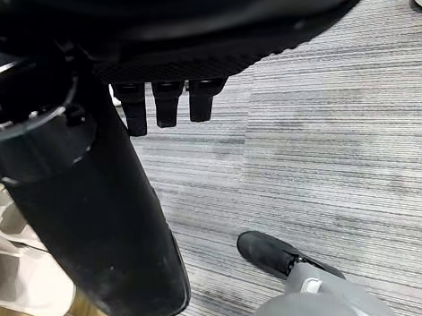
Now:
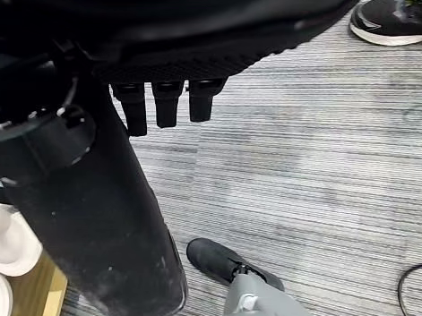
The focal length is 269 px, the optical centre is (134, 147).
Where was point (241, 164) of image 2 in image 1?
[294, 153]
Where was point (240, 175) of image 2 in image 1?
[293, 165]
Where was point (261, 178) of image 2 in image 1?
[317, 167]
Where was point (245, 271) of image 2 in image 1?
[303, 264]
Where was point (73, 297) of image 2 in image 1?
hidden
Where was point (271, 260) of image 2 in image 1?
[331, 252]
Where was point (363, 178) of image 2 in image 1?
out of view
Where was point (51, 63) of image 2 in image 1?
on the gripper
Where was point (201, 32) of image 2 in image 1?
on the gripper
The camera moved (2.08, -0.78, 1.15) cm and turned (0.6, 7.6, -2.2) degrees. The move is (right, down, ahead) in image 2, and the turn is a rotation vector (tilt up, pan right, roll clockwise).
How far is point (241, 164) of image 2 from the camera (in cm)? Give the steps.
Match in image 1: (294, 153)
Lens distortion: small
Corrected for the turn = (294, 153) rotated by (-0.6, -7.6, 2.2) degrees = (249, 160)
Shift in x = 249 - 241 = 8 px, too small to triangulate
Depth ≈ 61.5 cm
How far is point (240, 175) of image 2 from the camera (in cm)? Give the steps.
Match in image 1: (293, 165)
Lens distortion: small
Corrected for the turn = (293, 165) rotated by (-0.6, -7.6, 2.2) degrees = (247, 172)
Shift in x = 247 - 240 = 7 px, too small to triangulate
Depth ≈ 60.9 cm
